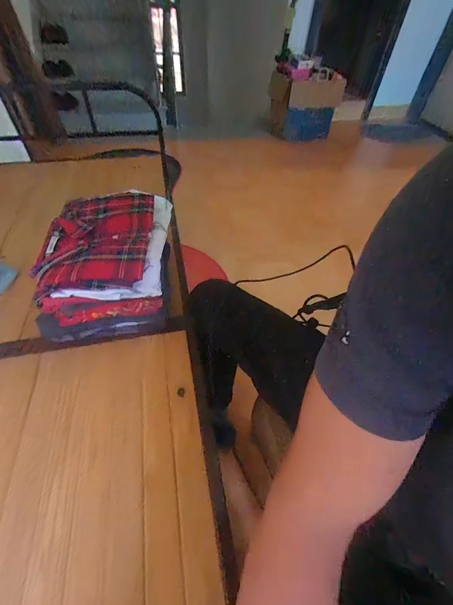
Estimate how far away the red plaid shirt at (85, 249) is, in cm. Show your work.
Edge pixels: (32, 268), (144, 268)
Actual span ≈ 24.1 cm
Span in pixels = 144 - 32 = 112 px
Focal length ≈ 270 px
Depth = focal length * actual span / span in pixels = 270 * 24.1 / 112 = 58.1 cm
